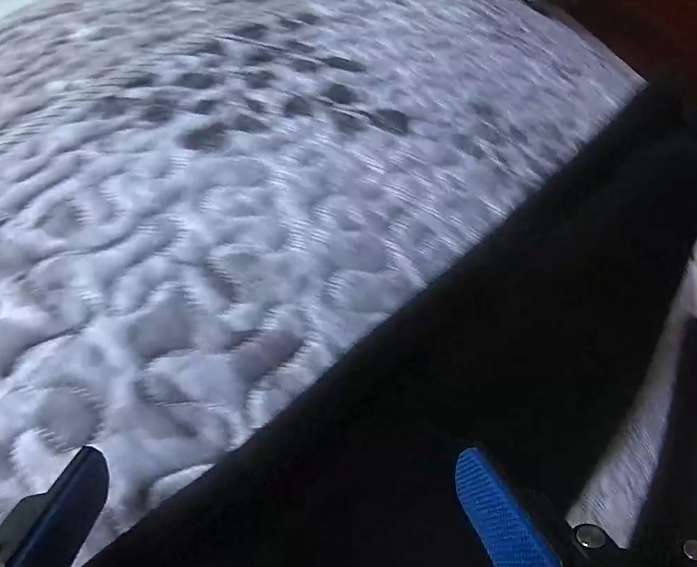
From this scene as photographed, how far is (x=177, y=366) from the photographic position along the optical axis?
14.0 centimetres

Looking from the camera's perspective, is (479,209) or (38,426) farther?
(479,209)

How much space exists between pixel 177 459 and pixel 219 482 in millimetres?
16

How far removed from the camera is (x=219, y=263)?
167 millimetres

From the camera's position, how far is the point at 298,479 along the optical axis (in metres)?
0.13

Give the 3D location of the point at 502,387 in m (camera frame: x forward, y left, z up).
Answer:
(0.179, -0.070, -0.044)

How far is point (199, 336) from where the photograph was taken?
14.9 cm

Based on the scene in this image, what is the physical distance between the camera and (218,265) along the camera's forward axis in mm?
166

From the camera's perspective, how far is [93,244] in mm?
154

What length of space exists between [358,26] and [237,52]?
0.388 feet

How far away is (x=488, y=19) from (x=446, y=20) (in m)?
0.11

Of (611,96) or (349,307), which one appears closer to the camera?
(349,307)

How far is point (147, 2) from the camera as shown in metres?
0.26

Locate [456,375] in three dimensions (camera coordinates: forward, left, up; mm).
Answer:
(173, -46, -37)

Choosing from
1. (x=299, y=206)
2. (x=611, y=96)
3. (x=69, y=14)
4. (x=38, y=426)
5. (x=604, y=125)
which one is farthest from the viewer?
(x=611, y=96)

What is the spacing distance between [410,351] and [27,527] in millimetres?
145

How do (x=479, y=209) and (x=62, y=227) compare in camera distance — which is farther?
(x=479, y=209)

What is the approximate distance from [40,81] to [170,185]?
5.19 inches

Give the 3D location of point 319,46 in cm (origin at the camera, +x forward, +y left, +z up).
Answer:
(27.8, 1.5, 17.2)

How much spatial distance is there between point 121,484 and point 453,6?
0.53 m

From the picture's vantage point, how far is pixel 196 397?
137 mm

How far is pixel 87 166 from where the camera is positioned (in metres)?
0.17

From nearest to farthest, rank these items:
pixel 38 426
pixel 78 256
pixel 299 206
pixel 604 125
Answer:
pixel 38 426, pixel 78 256, pixel 299 206, pixel 604 125
